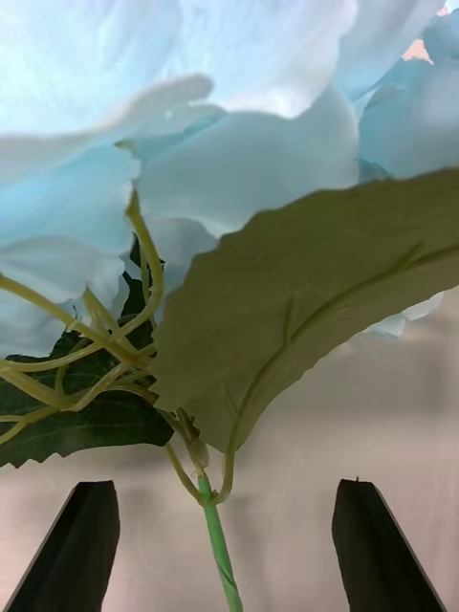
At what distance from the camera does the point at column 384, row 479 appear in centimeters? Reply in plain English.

It's 12.9 centimetres away.

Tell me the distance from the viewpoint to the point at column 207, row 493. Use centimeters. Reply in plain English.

12.3 centimetres.

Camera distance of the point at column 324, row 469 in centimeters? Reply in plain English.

The camera is 12.8 centimetres from the point at column 324, row 469.

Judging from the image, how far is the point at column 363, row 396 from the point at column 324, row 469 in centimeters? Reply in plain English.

Roughly 2.9 centimetres in a straight line.

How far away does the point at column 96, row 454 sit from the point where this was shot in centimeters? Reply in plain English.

Its depth is about 12.4 centimetres.

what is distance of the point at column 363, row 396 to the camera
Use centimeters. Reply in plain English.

The depth is 13.2 centimetres.

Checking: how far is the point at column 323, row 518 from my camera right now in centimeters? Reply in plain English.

Looks like 12.5 centimetres.

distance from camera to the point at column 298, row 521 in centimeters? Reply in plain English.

12.5 centimetres from the camera.

